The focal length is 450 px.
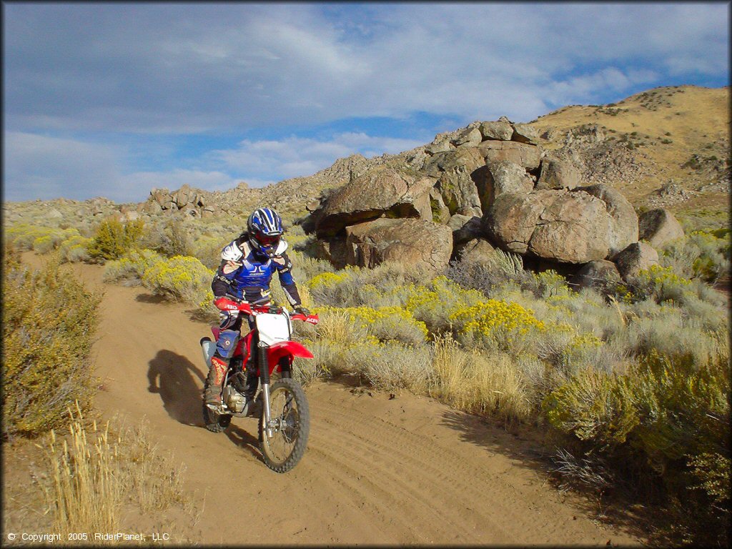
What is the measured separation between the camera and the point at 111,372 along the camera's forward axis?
631 centimetres

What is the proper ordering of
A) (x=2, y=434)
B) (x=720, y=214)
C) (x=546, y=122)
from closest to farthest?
(x=2, y=434), (x=720, y=214), (x=546, y=122)

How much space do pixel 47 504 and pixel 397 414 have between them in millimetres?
3248

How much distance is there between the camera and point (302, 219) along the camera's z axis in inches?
898

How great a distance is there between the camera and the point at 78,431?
10.3ft

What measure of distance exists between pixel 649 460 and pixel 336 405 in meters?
3.31

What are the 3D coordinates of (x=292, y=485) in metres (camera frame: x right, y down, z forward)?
(-0.62, 1.79, 3.83)

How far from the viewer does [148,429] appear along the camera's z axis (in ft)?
14.8

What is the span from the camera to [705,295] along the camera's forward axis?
9.67 metres

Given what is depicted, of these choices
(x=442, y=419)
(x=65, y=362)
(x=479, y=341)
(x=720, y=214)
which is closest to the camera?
(x=65, y=362)

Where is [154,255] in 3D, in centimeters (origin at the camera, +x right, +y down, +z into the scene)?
(-680, -61, 1452)

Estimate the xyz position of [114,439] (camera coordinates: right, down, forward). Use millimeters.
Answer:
(-2294, 1500, 4105)

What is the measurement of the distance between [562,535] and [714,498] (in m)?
1.01

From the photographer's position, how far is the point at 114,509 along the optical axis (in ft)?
9.68

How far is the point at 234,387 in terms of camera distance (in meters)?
4.56

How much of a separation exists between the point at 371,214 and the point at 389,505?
1122 cm

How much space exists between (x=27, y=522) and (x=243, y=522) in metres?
1.32

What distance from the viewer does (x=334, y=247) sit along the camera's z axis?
15.0 meters

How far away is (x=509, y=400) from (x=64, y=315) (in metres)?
5.26

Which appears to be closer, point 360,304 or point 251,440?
point 251,440

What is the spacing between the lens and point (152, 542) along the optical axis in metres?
2.84

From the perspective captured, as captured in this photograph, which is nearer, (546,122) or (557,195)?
(557,195)
